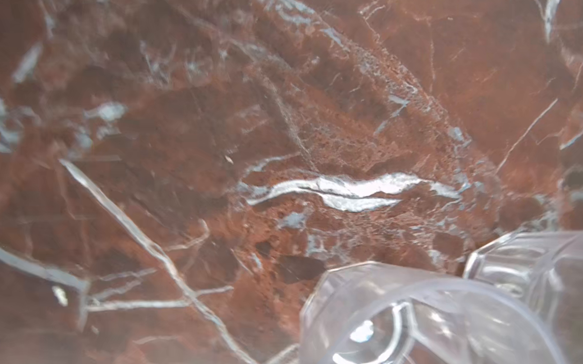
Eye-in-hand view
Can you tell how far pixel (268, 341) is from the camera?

0.161 metres

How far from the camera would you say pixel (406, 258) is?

0.171 metres

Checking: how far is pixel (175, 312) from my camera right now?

0.160 metres

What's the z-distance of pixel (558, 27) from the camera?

0.191 metres

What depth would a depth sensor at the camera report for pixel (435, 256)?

0.172 metres

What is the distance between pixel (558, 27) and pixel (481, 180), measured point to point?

0.106 metres

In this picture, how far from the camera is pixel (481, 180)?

0.179 metres

